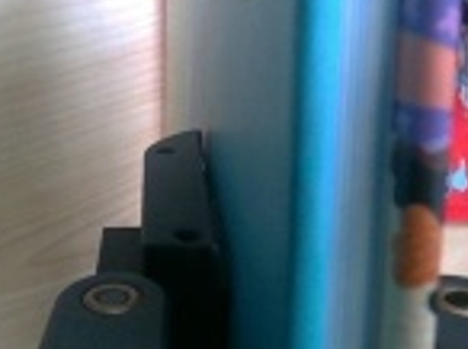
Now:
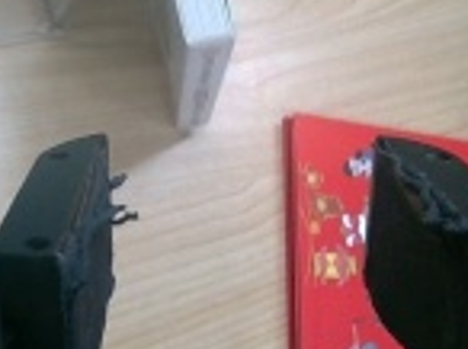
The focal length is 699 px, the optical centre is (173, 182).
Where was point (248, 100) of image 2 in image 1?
out of view
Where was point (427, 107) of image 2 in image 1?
out of view
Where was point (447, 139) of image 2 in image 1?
out of view
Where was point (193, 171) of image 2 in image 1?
out of view
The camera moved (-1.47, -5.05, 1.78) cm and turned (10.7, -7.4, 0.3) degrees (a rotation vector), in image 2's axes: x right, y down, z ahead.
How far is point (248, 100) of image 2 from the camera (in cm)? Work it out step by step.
In image 1: out of view, so can't triangulate
Estimated depth ~ 36.1 cm
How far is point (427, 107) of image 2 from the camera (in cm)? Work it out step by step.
In image 1: out of view, so can't triangulate
Estimated depth ~ 41.0 cm
